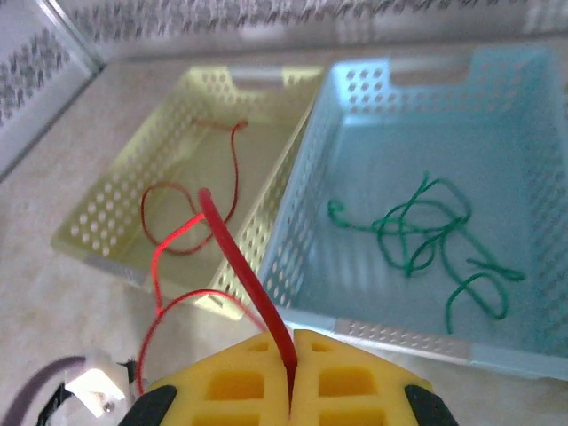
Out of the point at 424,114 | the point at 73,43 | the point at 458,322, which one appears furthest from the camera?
the point at 73,43

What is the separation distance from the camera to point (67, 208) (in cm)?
51.2

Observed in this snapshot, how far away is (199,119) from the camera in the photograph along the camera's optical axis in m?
0.502

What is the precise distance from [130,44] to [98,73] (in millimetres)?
132

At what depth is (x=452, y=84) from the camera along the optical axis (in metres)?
0.361

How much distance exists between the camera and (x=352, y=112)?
42.8cm

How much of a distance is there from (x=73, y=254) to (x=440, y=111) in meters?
0.413

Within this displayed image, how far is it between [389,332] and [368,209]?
0.170 metres

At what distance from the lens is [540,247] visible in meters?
0.273

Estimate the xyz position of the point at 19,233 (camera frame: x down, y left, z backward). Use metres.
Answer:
(0.025, 0.392, -0.510)

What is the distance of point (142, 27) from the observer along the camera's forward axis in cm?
67.2

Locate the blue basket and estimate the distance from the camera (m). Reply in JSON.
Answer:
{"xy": [292, 214], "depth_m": 0.306}

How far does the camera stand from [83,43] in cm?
74.6

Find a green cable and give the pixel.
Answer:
(426, 236)

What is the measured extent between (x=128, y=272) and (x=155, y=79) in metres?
0.487

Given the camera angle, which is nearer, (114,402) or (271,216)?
(114,402)

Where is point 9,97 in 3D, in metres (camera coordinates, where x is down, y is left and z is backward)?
(-0.228, 0.523, -0.657)

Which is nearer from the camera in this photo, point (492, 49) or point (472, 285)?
point (472, 285)

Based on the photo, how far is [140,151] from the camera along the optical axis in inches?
16.81
